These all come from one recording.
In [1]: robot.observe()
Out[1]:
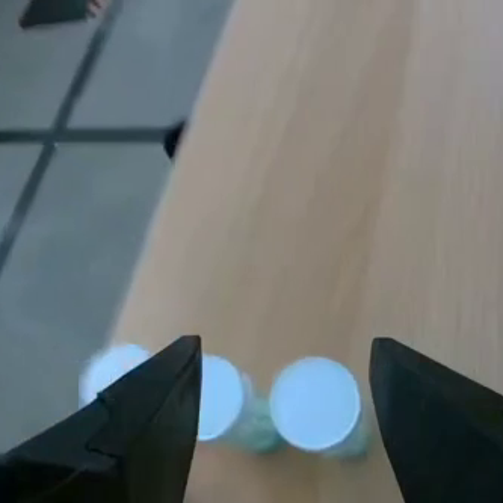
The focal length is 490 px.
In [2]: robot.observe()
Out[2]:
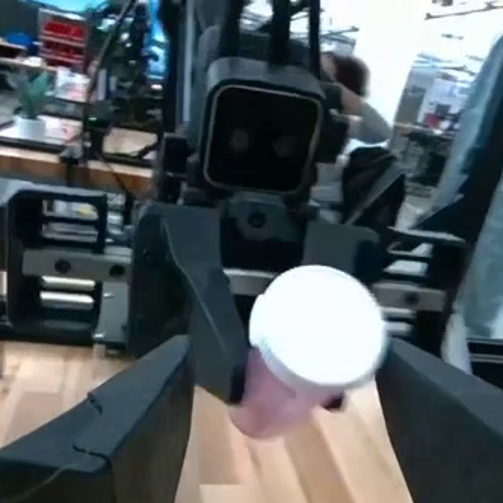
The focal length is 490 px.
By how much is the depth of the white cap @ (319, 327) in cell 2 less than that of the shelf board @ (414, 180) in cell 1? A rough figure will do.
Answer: 0.12 metres
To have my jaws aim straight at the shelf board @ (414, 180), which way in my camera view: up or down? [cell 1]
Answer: Up
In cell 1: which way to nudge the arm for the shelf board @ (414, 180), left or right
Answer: Right
